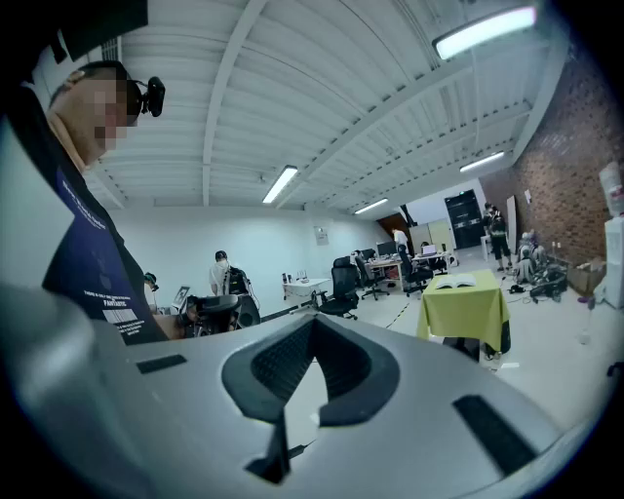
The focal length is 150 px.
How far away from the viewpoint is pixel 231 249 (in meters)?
2.860

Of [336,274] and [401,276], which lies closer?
[336,274]

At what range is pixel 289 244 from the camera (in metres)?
3.677

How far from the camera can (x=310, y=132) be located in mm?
1716

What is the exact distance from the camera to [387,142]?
204.3 cm

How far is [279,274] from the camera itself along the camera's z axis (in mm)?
3367

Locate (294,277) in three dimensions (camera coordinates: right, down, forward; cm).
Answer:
(-45.6, 79.3, 358.7)

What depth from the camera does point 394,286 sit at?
366.9cm

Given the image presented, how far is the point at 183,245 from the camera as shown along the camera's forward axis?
7.610 ft

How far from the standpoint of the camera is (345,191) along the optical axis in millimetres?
3694

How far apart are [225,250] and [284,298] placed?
1691 millimetres

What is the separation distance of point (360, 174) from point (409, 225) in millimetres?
5020

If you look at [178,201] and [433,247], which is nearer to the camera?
[178,201]

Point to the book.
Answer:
(456, 284)

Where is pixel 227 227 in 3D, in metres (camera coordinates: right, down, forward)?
(-1.847, -0.386, 2.902)

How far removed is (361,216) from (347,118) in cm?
442.2

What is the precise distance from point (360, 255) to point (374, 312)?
1325 mm

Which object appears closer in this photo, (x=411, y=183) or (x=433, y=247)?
(x=433, y=247)
